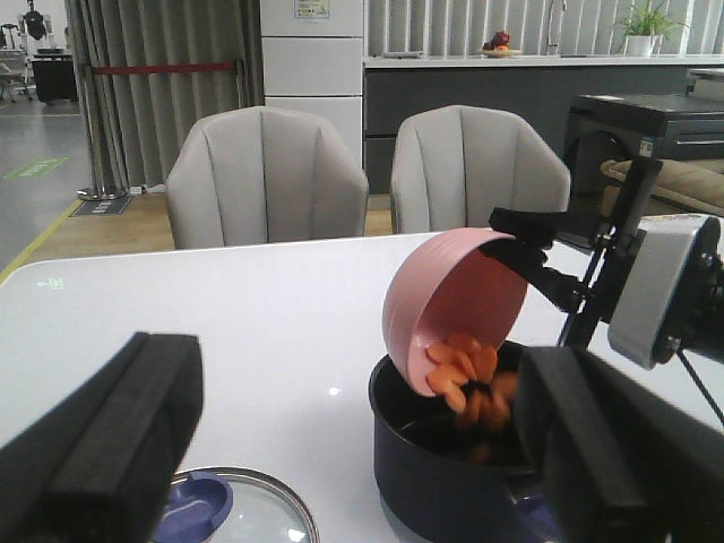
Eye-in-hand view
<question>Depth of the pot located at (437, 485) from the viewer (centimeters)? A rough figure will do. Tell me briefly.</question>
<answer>Looks like 37 centimeters.</answer>
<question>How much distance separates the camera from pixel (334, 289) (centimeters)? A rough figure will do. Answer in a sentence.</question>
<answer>I'd estimate 80 centimeters.</answer>
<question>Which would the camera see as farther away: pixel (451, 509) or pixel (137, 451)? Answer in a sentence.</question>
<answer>It's pixel (451, 509).</answer>
